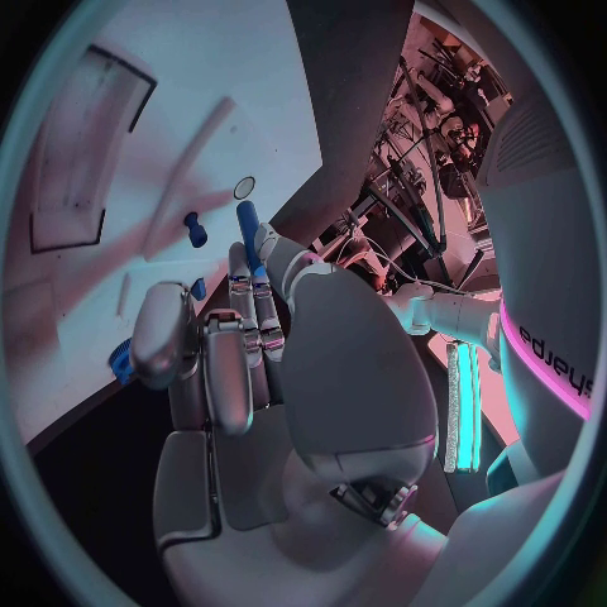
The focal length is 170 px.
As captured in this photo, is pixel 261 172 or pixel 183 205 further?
pixel 261 172

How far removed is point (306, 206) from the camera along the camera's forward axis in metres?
0.307

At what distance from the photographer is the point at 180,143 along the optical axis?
0.065 meters

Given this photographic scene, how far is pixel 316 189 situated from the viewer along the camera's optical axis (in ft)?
0.884

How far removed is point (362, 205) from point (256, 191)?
124.0 centimetres

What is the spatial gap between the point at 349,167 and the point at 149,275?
34.3 cm

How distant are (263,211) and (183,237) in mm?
105

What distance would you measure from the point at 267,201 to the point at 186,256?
0.338 feet

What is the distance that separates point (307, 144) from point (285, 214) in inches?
4.66

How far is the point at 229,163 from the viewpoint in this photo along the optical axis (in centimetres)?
10.0

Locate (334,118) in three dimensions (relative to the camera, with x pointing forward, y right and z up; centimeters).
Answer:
(14.0, 3.9, 16.0)

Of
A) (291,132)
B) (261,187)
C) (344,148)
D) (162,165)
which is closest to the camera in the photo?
(162,165)

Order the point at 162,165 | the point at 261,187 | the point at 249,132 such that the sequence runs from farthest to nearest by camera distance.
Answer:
the point at 261,187
the point at 249,132
the point at 162,165

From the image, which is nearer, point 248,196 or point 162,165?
point 162,165

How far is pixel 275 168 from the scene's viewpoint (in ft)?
0.483

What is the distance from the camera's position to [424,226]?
20.87 inches

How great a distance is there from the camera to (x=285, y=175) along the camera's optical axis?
0.169 meters

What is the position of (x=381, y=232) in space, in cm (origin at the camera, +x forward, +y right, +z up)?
(128.1, 69.4, 47.4)

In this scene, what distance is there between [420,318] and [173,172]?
1.689ft

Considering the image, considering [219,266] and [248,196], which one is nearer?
[248,196]

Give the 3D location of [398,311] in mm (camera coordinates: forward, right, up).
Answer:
(389, 256, -19)

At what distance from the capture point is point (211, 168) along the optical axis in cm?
9.2

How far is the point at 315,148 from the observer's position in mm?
165
